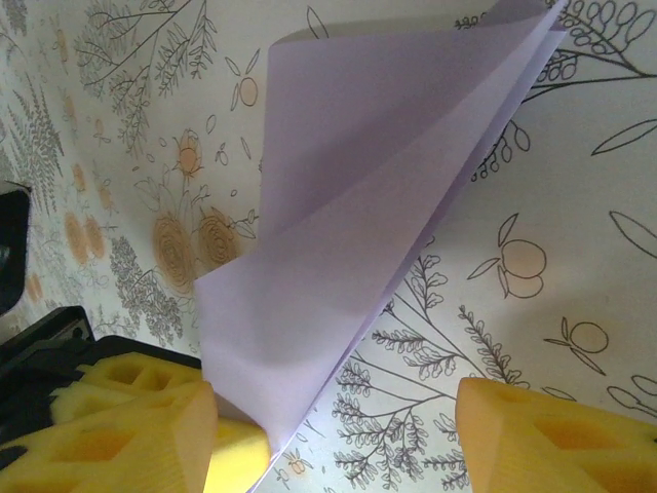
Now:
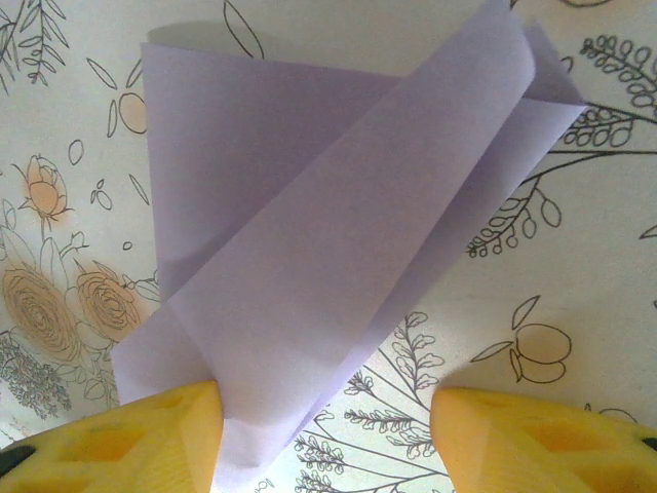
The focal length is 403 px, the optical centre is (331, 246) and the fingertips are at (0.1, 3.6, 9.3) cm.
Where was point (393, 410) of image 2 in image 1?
[409, 330]
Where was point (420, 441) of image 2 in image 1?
[429, 361]
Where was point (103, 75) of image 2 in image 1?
[233, 67]
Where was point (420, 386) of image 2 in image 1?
[429, 305]
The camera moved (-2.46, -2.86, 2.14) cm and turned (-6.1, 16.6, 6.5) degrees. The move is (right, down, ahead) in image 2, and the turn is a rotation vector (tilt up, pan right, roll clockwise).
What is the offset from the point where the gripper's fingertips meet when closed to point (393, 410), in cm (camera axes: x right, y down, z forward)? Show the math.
In image 1: (409, 330)
Lens distortion: small
Without the rotation = (409, 330) rotated by (6.1, -16.6, -6.5) degrees = (297, 282)
Shift in y = 282 - 410 = -128 px
Pixels from centre = 282 - 246 = 36 px
Depth = (focal length * move down - pixels from centre * move ahead) / shift = (403 * (-2.86) - 36 * 2.14) / (-128) = (-1152.58 - 77.04) / (-128) = -1229.62 / (-128) = 9.6 cm
Right of the camera = (x - centre x) * depth / focal length = (393 - 331) * 9.6 / 403 = 1.5 cm
Down from the camera = (y - centre y) * depth / focal length = (410 - 246) * 9.6 / 403 = 3.9 cm
From the fingertips = (right, down, depth) - fingertips = (1.5, 3.9, 9.6) - (0.1, 3.6, 9.3) = (1.4, 0.3, 0.3) cm
Would closing now pinch that exact spot? yes
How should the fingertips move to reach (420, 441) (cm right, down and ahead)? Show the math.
In image 1: (429, 361)
Lens distortion: small
Without the rotation = (429, 361) rotated by (6.1, -16.6, -6.5) degrees = (319, 308)
Shift in y = 308 - 441 = -133 px
Pixels from centre = 308 - 246 = 62 px
Depth = (focal length * move down - pixels from centre * move ahead) / shift = (403 * (-2.86) - 62 * 2.14) / (-133) = (-1152.58 - 132.68) / (-133) = -1285.26 / (-133) = 9.7 cm
Right of the camera = (x - centre x) * depth / focal length = (420 - 331) * 9.7 / 403 = 2.1 cm
Down from the camera = (y - centre y) * depth / focal length = (441 - 246) * 9.7 / 403 = 4.7 cm
From the fingertips = (right, down, depth) - fingertips = (2.1, 4.7, 9.7) - (0.1, 3.6, 9.3) = (2.0, 1.1, 0.4) cm
Would closing now pinch that exact spot? maybe
